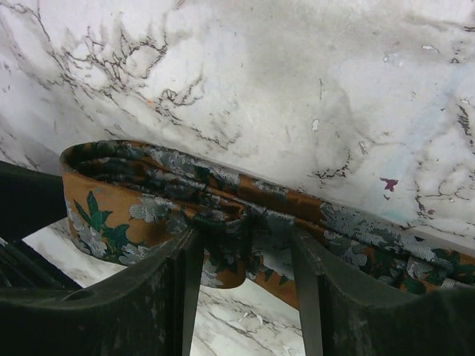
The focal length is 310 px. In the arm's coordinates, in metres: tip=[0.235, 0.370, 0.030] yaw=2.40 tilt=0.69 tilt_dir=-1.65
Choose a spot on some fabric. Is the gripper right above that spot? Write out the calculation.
Fabric: at (133, 194)
Where the gripper would land: (246, 235)
Offset right in the image ≈ -0.044 m
Offset up in the image ≈ 0.022 m
Image right, in the arm's axes = (cos(yaw), sin(yaw)) = (cos(2.40), sin(2.40)) = (-0.737, 0.675)
Image up, in the arm's axes = (-sin(yaw), cos(yaw)) = (-0.675, -0.737)
Move = offset right × image right + offset up × image up = -0.044 × (-0.737, 0.675) + 0.022 × (-0.675, -0.737) = (0.018, -0.046) m
Goal = tip + move = (0.235, 0.370) + (0.018, -0.046) = (0.253, 0.324) m
Distance to move = √(0.018² + (-0.046)²) = 0.049 m
Lined up (within 0.02 m)? 0.049 ≥ 0.02, so no
